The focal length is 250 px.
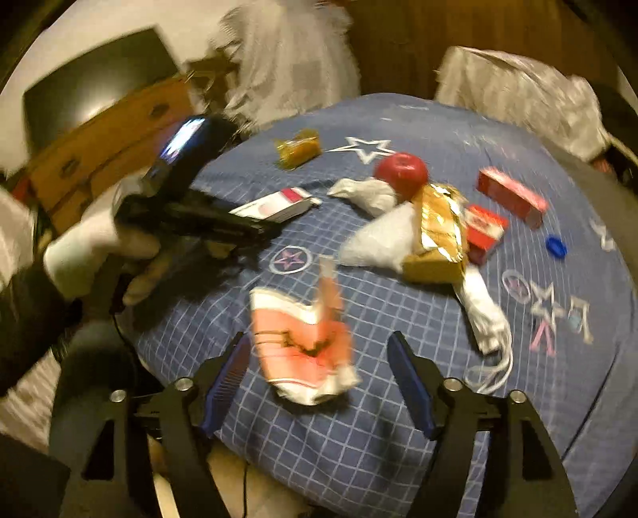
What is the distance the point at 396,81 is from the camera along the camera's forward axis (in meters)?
1.80

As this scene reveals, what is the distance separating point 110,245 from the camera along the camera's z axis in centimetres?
13.7

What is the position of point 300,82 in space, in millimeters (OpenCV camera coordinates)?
(-106, -1184, 1179)

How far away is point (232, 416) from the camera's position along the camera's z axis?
14.7 cm

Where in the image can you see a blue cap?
(556, 247)

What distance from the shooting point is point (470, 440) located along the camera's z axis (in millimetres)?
47

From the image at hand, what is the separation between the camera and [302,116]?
0.65 m

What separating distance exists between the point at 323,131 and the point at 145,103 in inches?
30.83

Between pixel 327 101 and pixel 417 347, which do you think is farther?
pixel 327 101

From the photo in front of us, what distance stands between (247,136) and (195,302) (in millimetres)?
1159

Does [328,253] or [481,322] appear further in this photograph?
[328,253]

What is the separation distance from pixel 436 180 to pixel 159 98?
1.06 meters

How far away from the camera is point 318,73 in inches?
50.10

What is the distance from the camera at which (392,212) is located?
235 millimetres

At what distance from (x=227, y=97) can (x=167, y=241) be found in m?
1.50

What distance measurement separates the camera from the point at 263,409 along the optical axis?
0.487 ft

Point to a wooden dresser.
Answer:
(99, 147)

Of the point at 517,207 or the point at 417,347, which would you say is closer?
the point at 417,347

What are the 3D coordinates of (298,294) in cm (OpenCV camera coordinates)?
(-1.7, 1.8, 21.5)
